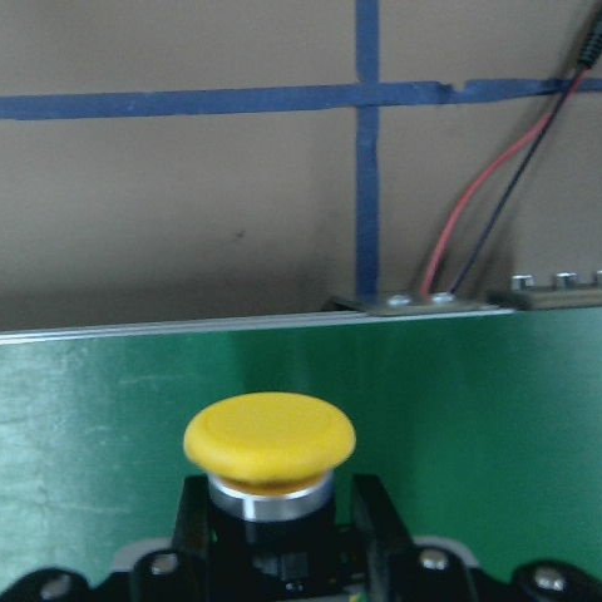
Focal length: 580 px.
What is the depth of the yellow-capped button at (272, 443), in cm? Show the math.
True size ≈ 4.2 cm
Edge pixels: (184, 443), (354, 443)
Size in pixels = 354 - 184 = 170 px
Depth = focal length * true size / size in pixels = 580 * 4.2 / 170 = 14.3 cm
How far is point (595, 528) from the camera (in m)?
0.195
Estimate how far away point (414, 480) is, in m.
0.192
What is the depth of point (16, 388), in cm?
18.8
